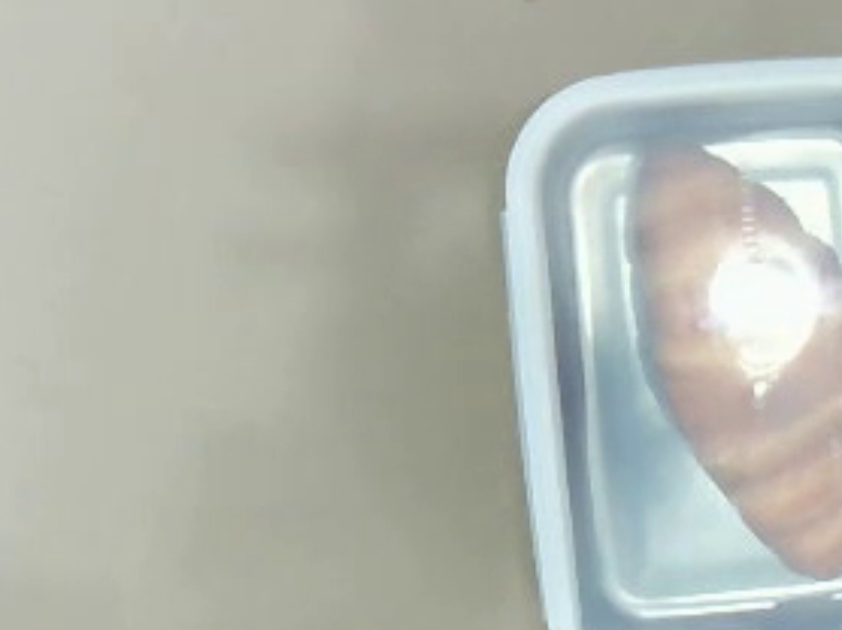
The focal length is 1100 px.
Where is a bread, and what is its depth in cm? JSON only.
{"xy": [767, 352], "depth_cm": 31.6}
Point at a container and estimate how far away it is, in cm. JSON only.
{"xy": [679, 622], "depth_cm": 38.7}
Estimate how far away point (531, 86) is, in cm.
34.6
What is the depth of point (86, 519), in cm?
38.9
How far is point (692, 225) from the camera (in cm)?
32.9
